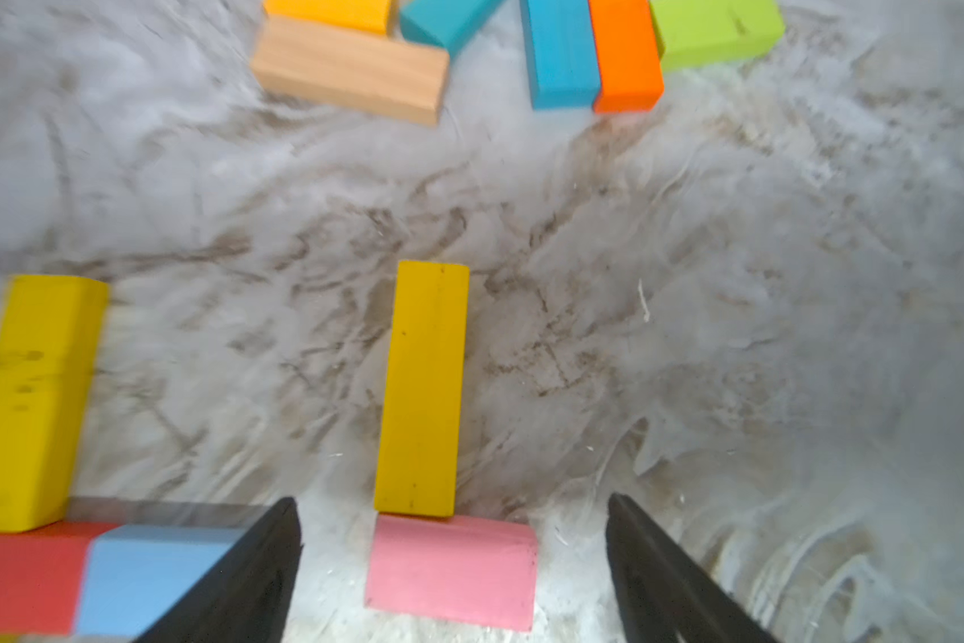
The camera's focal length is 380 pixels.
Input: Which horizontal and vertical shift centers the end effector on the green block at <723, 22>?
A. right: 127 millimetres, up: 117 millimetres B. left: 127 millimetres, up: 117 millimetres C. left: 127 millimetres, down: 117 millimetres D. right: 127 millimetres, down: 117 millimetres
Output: A. right: 127 millimetres, up: 117 millimetres
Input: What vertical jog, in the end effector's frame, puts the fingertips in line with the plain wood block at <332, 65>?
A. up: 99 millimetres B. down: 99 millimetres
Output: A. up: 99 millimetres
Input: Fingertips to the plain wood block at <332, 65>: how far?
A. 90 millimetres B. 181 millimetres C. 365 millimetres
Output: B. 181 millimetres
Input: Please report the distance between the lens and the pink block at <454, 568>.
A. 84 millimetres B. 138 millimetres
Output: B. 138 millimetres
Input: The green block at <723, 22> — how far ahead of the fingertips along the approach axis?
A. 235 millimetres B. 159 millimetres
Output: B. 159 millimetres
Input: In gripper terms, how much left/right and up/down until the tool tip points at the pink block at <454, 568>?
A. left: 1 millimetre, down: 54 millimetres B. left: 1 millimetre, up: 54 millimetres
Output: A. left: 1 millimetre, down: 54 millimetres
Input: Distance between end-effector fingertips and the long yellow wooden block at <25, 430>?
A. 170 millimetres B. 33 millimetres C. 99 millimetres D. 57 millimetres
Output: A. 170 millimetres
